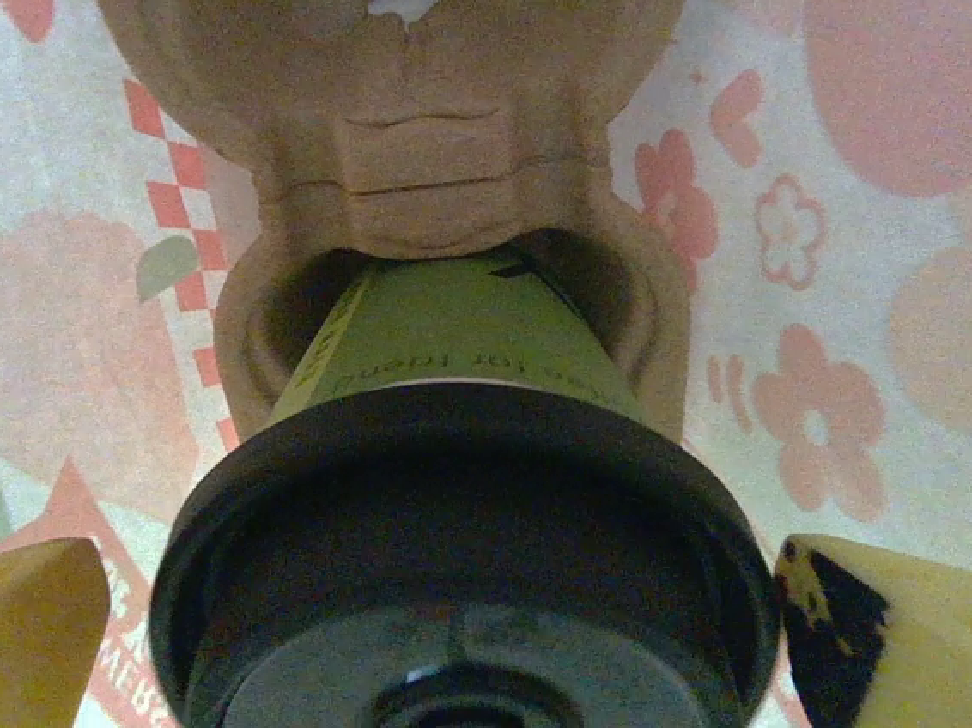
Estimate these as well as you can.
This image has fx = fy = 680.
- alignment offset from the gripper axis to the brown cardboard carrier at x=402, y=127: 1cm to the left, 5cm up.
- the brown cardboard carrier at x=402, y=127 depth estimate: 14cm.
- the takeout coffee at x=462, y=574 depth value: 7cm.
